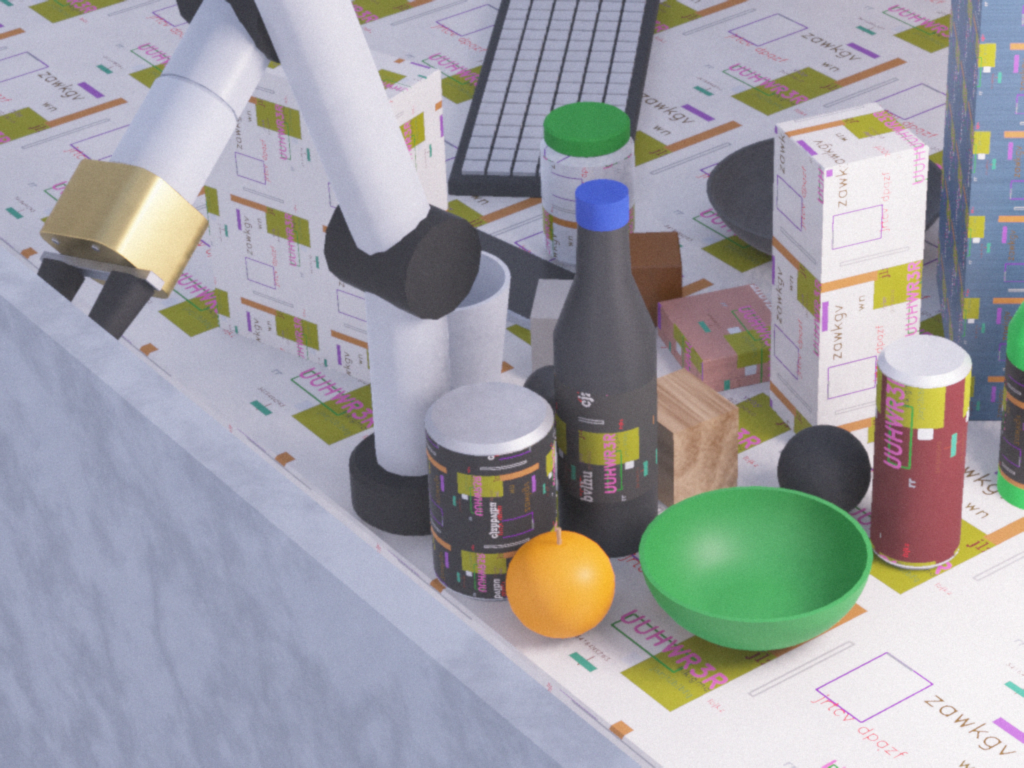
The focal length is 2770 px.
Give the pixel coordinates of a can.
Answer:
(919, 451)

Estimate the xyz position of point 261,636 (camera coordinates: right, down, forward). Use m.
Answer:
(-0.096, 0.097, 1.060)

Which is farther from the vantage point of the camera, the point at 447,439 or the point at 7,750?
the point at 447,439

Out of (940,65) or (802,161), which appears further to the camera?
(940,65)

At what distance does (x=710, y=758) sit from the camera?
58.59 inches

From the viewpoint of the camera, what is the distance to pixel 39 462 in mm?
1195

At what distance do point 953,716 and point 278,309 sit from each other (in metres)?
0.566

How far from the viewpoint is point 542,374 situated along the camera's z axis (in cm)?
175.1

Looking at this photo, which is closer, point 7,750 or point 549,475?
point 7,750

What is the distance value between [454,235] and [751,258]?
41.1 cm

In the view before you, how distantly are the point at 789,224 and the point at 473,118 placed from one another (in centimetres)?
48.2

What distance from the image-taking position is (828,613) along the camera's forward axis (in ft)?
5.007

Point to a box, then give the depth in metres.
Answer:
(720, 335), 1.807 metres

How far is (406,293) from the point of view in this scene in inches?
61.92

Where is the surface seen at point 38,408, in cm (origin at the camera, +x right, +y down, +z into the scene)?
(-20.1, 1.0, 117.4)

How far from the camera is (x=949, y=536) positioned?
1.616m

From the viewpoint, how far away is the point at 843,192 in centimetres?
163.5

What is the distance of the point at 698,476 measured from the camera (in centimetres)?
168.3

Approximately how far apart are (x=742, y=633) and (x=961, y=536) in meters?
0.198
